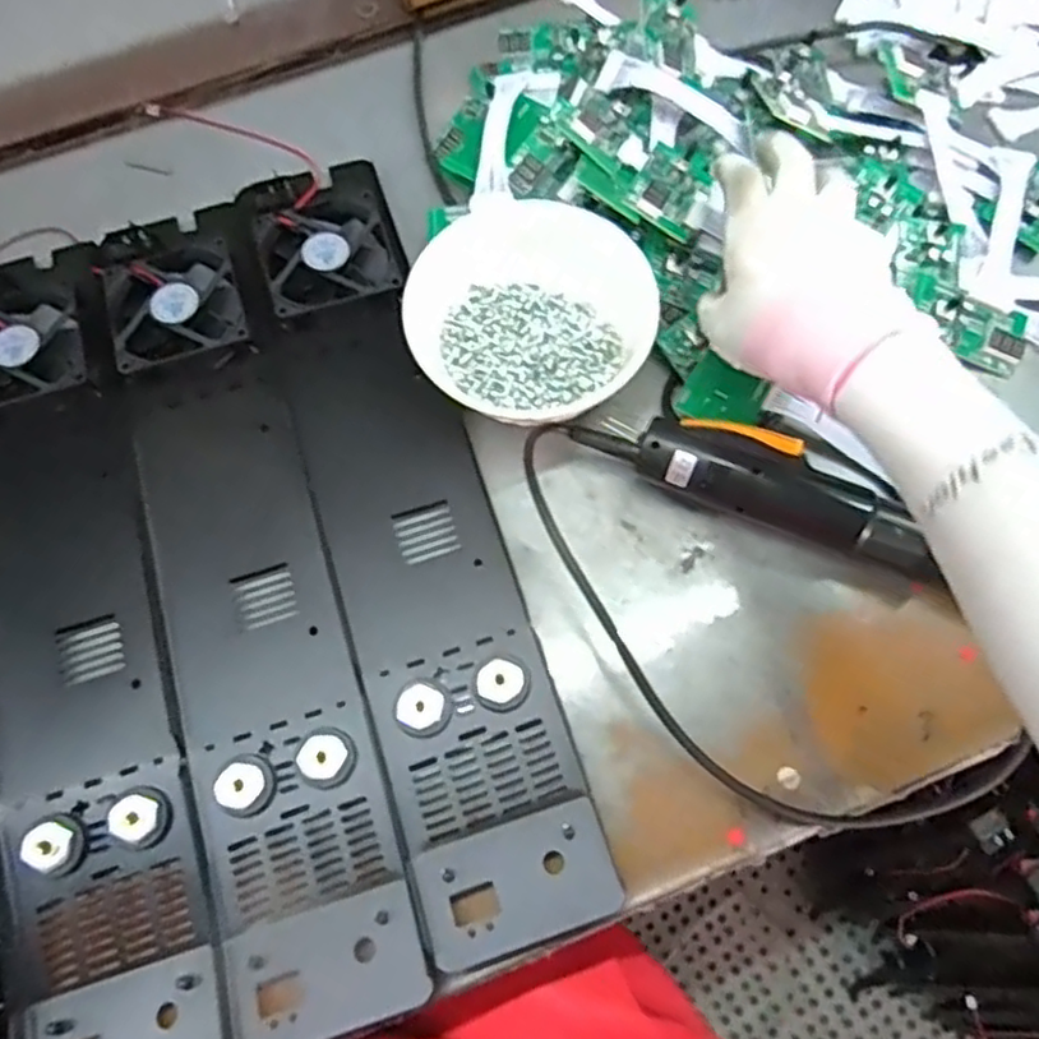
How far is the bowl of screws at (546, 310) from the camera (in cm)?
49.2
